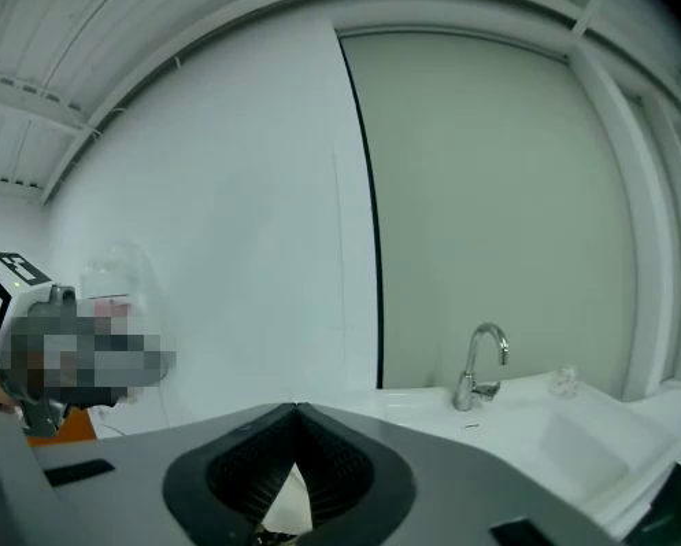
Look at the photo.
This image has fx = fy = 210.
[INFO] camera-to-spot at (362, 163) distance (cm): 63.8
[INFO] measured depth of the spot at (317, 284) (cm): 62.4
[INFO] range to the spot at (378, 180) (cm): 80.1
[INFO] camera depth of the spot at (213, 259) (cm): 67.9
